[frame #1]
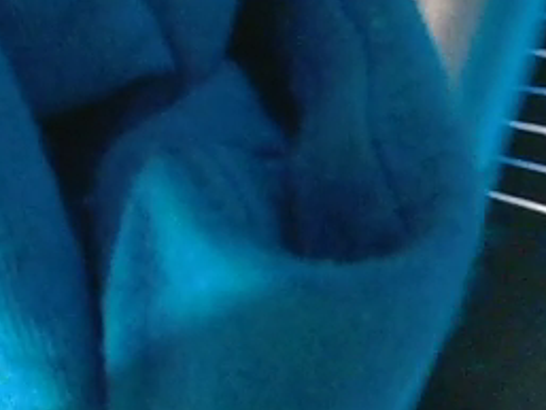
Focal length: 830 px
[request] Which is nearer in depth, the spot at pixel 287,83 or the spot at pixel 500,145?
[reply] The spot at pixel 287,83 is closer.
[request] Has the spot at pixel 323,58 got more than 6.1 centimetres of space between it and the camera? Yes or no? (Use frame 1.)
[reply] yes
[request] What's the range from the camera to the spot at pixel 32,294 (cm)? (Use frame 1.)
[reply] 7.6 centimetres, roughly.
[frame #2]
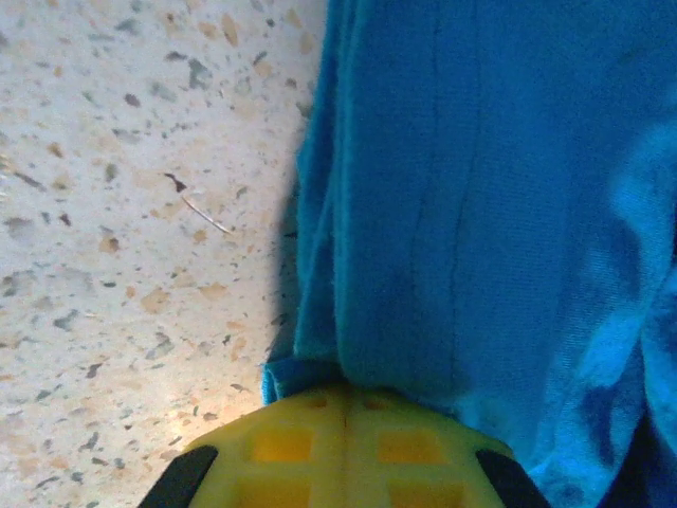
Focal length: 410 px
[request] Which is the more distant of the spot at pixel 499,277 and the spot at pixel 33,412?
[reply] The spot at pixel 499,277 is the more distant one.
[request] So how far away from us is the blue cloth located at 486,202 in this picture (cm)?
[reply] That's 7.6 centimetres.
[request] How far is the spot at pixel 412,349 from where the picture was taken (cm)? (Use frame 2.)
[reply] Depth: 7.7 centimetres.
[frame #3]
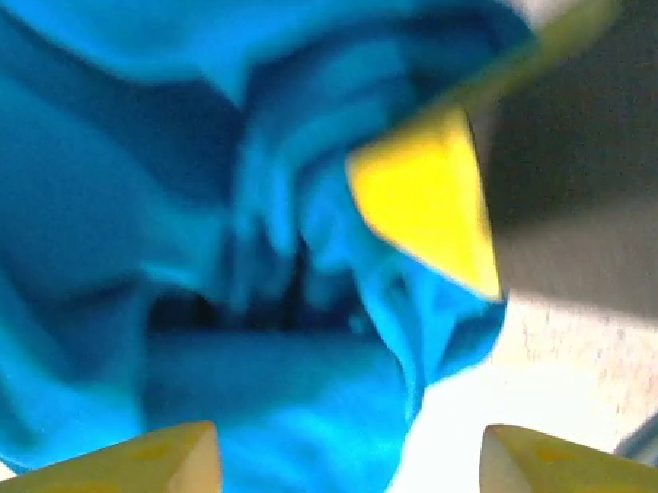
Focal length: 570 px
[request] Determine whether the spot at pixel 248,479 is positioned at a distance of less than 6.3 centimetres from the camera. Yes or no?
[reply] no
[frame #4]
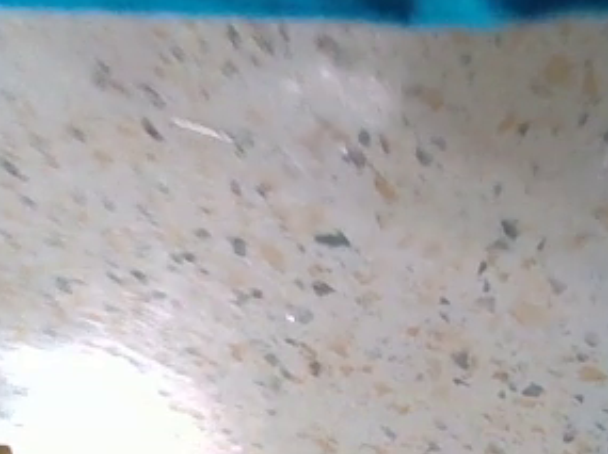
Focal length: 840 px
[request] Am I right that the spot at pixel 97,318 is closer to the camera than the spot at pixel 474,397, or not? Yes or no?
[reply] no
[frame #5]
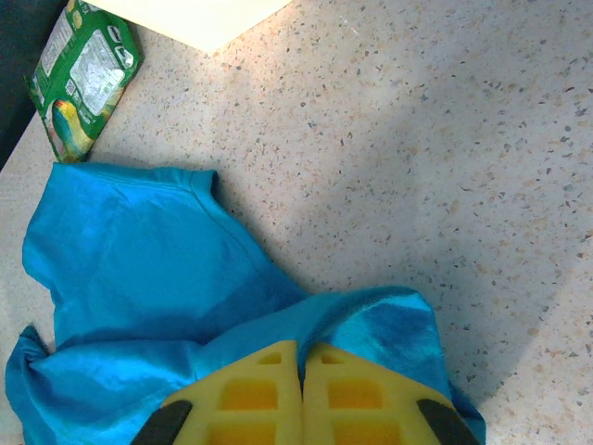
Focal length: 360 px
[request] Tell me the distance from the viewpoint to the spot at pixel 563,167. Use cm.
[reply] Around 16.0 centimetres.
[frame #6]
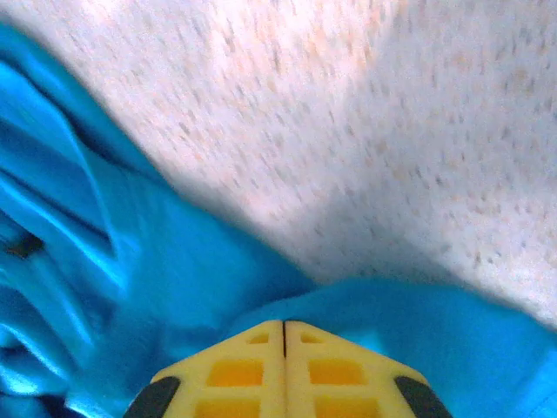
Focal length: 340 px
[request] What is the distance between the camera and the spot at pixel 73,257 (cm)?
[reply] The depth is 17.7 centimetres.
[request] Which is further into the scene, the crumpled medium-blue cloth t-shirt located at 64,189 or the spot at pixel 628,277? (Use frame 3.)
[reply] The crumpled medium-blue cloth t-shirt located at 64,189 is deeper.
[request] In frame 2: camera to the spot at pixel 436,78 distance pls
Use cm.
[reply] Depth: 6.5 centimetres.
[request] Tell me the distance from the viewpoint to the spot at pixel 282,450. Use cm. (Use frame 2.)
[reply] The spot at pixel 282,450 sits about 7.0 centimetres away.
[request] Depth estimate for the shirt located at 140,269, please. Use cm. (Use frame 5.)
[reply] Estimated at 32.5 centimetres.
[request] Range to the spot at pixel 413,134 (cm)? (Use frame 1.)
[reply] It's roughly 8.4 centimetres from the lens.
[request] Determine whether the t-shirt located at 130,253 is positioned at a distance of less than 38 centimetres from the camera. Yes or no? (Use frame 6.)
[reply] yes
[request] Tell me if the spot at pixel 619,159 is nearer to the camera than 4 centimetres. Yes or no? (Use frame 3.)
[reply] no
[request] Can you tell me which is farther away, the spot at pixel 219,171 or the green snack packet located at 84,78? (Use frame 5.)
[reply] The green snack packet located at 84,78 is more distant.
